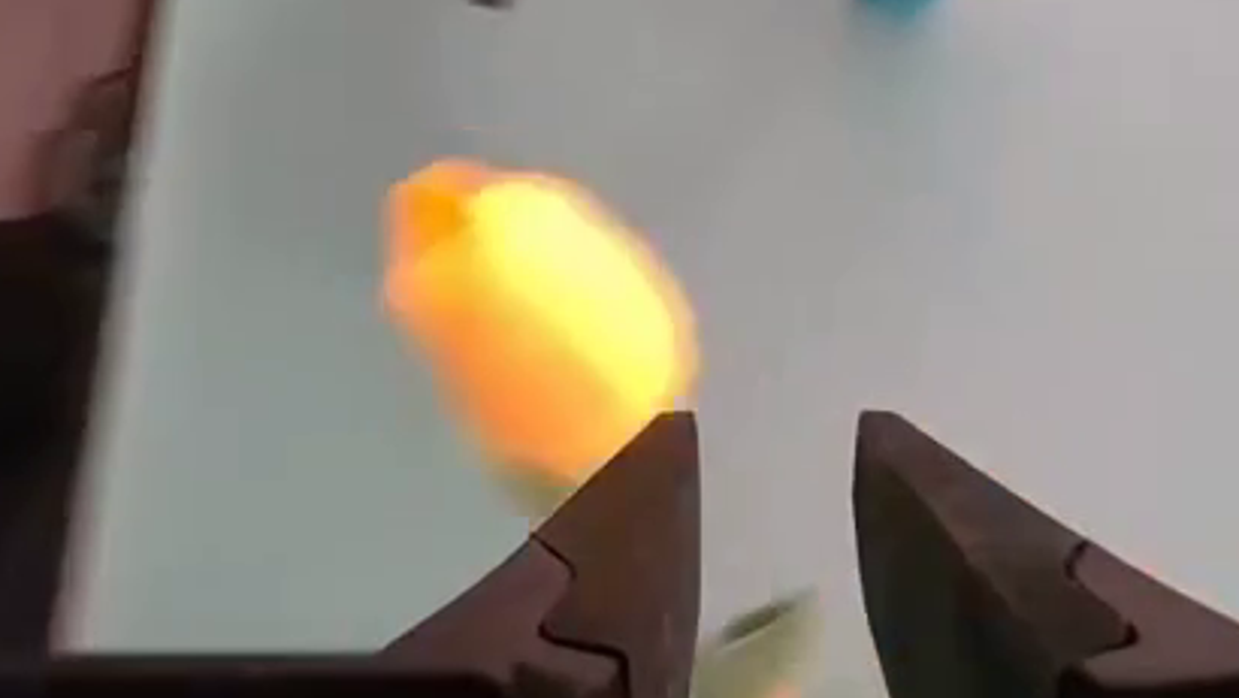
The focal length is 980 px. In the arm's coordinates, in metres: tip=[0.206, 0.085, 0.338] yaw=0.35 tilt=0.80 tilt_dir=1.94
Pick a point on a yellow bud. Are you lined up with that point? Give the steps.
Yellow bud: at (539, 318)
Where the gripper would land if lowered vertically: (731, 677)
Error right in the picture ≈ -0.030 m
Error up in the picture ≈ 0.020 m
Picture right, in the arm's axes = (cos(yaw), sin(yaw)) = (cos(0.35), sin(0.35)) = (0.939, 0.343)
Picture up, in the arm's axes = (-sin(yaw), cos(yaw)) = (-0.343, 0.939)
Move = error right × picture right + error up × picture up = -0.030 × (0.939, 0.343) + 0.020 × (-0.343, 0.939) = (-0.035, 0.008) m
New position = tip + move = (0.206, 0.085) + (-0.035, 0.008) = (0.171, 0.093) m
Distance to move = √((-0.035)² + 0.008²) = 0.036 m
Lined up (within 0.02 m)? 0.036 ≥ 0.02, so no
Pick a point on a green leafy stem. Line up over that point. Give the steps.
Green leafy stem: at (750, 648)
Where the gripper would land if lowered vertically: (731, 677)
Error right in the picture ≈ 0.009 m
Error up in the picture ≈ 0.013 m
Picture right, in the arm's axes = (cos(yaw), sin(yaw)) = (cos(0.35), sin(0.35)) = (0.939, 0.343)
Picture up, in the arm's axes = (-sin(yaw), cos(yaw)) = (-0.343, 0.939)
Move = error right × picture right + error up × picture up = 0.009 × (0.939, 0.343) + 0.013 × (-0.343, 0.939) = (0.004, 0.015) m
New position = tip + move = (0.206, 0.085) + (0.004, 0.015) = (0.210, 0.100) m
Distance to move = √(0.004² + 0.015²) = 0.016 m
Lined up before moving (within 0.02 m)? 0.016 < 0.02, so yes
